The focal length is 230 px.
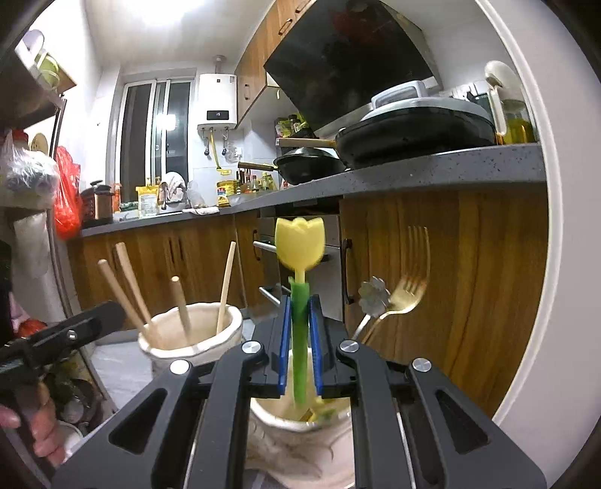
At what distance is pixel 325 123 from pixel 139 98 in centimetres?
186.3

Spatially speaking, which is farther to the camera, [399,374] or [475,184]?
[475,184]

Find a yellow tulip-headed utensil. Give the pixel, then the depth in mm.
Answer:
[299, 244], 106 mm

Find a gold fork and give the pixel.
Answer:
(409, 286)

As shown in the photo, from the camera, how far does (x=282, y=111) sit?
156.5cm

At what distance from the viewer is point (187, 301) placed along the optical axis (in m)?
1.353

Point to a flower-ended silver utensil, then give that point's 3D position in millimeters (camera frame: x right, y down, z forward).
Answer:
(373, 297), at (53, 35, 153)

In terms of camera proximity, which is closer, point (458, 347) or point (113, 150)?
point (458, 347)

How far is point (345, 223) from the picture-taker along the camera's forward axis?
1.671 ft

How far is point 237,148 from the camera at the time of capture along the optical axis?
190.6 cm

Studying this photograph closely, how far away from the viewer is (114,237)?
108.4cm

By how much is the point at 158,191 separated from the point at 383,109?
1817mm

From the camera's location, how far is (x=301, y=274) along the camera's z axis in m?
0.110

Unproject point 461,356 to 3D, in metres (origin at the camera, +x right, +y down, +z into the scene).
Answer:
(0.265, 0.177, 0.272)

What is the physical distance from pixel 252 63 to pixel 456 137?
5.688ft

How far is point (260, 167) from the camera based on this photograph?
1097 mm

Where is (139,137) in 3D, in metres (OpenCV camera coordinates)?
(-1.461, -1.009, 1.592)

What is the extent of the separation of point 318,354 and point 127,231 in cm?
148.2

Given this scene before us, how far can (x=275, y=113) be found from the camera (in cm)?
160.7

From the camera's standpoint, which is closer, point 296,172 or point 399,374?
point 399,374
